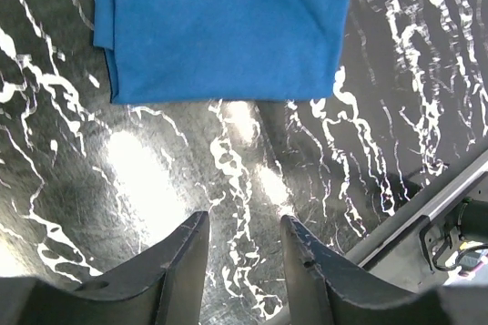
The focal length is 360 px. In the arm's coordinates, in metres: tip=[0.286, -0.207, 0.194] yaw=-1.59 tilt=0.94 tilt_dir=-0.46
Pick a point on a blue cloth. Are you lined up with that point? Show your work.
Blue cloth: at (191, 25)
Where the gripper would land, going straight down: (139, 188)
Gap right in the image ≈ 0.038 m
Gap up in the image ≈ 0.141 m
Image right, in the arm's axes = (cos(yaw), sin(yaw)) = (cos(-1.59), sin(-1.59)) = (-0.019, -1.000)
Image up, in the arm's axes = (-sin(yaw), cos(yaw)) = (1.000, -0.019)
Move = gap right × image right + gap up × image up = 0.038 × (-0.019, -1.000) + 0.141 × (1.000, -0.019) = (0.140, -0.041) m
Goal = tip + move = (0.286, -0.207) + (0.140, -0.041) = (0.426, -0.248) m
Distance to move = √(0.140² + (-0.041)²) = 0.146 m
Lined up (within 0.02 m)? 0.146 ≥ 0.02, so no
